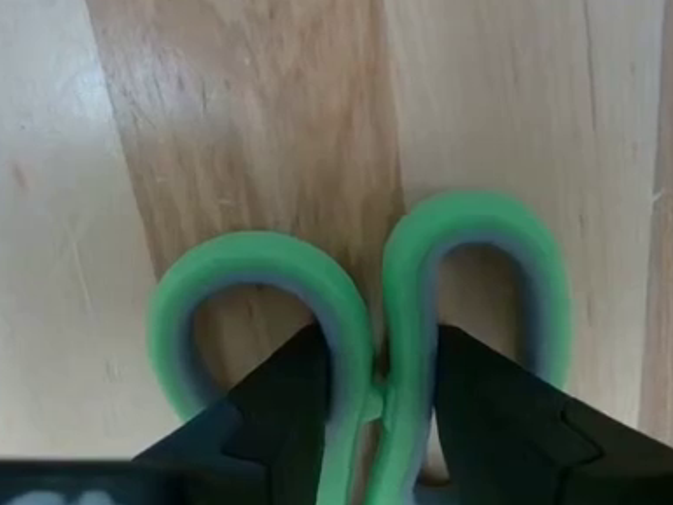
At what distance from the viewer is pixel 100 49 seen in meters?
0.076

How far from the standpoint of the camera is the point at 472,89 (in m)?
0.077

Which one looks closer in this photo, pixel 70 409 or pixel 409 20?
pixel 409 20

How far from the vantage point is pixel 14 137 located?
3.17 inches

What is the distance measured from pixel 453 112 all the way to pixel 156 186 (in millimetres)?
44

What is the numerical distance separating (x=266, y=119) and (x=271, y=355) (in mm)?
36

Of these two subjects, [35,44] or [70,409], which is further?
[70,409]

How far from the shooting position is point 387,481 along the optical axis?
0.094 meters

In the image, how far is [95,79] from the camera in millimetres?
77

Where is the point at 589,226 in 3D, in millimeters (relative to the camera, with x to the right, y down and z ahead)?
(37, -4, 84)

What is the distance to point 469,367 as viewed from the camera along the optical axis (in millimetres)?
85

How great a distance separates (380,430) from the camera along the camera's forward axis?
0.315 ft

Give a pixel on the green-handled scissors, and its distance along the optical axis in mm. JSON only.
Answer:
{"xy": [369, 355], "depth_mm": 87}

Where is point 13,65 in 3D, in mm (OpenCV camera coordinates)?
(-44, -26, 77)

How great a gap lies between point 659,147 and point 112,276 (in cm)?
8.3

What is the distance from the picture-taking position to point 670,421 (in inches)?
3.77

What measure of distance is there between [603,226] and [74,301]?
8.2 cm
